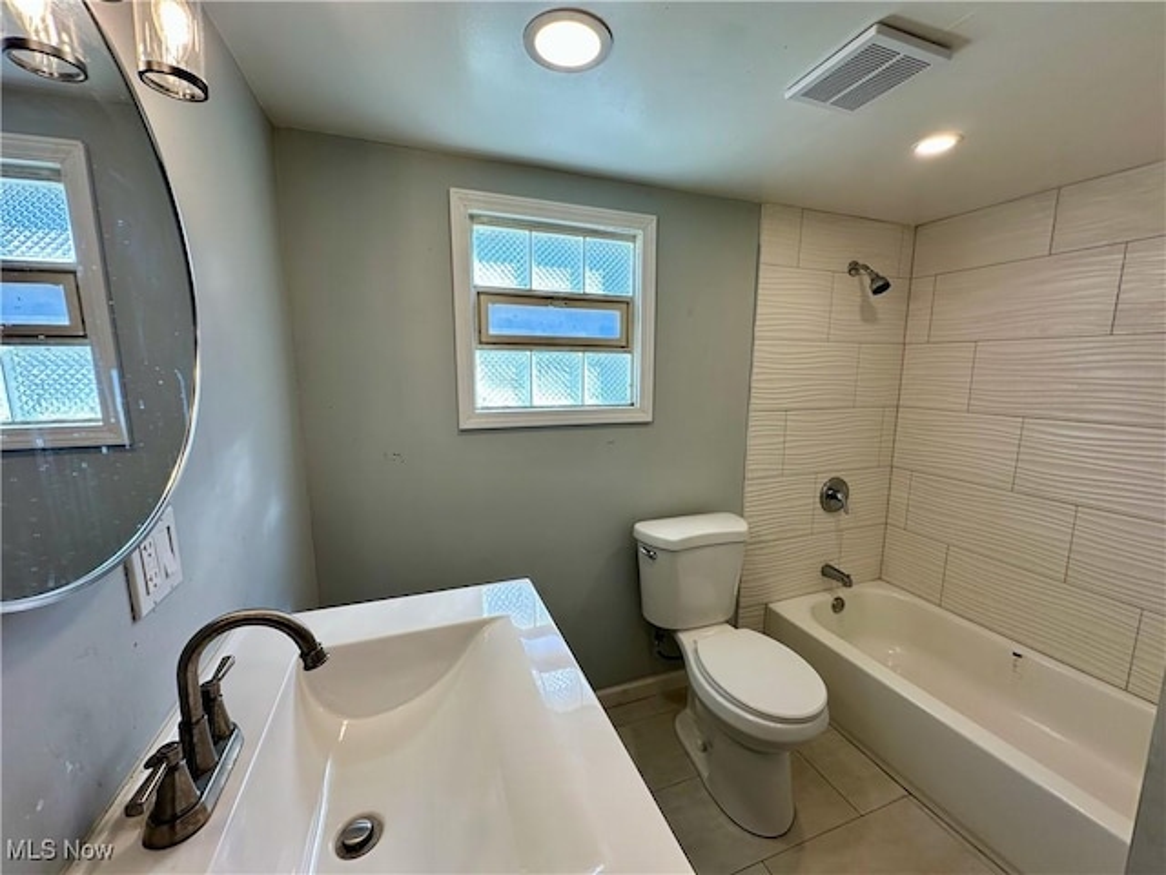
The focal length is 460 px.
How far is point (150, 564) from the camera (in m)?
0.658
